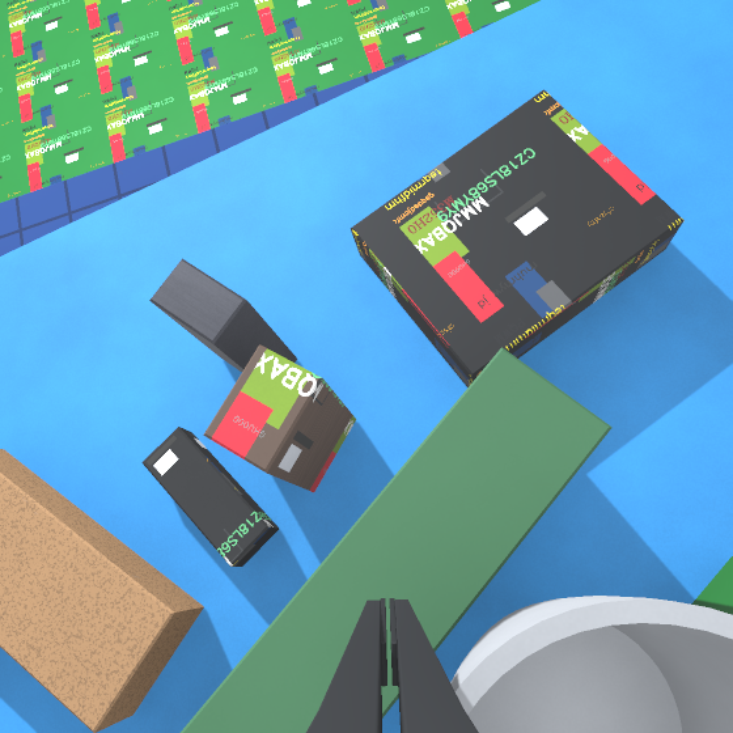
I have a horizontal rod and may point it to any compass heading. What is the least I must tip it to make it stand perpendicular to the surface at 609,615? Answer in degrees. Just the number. 90
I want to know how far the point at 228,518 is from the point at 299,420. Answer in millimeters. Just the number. 66
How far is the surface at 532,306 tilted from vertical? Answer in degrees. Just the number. 90
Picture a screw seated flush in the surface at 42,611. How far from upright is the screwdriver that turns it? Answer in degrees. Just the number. 0
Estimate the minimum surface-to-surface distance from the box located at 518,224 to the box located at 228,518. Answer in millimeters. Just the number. 92
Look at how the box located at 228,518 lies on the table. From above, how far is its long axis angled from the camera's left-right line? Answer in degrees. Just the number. 45
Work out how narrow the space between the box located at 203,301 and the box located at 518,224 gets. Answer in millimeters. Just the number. 48
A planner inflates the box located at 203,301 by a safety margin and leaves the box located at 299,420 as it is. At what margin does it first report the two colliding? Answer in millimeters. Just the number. 12
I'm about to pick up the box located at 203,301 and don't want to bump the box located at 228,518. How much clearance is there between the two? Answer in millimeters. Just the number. 32
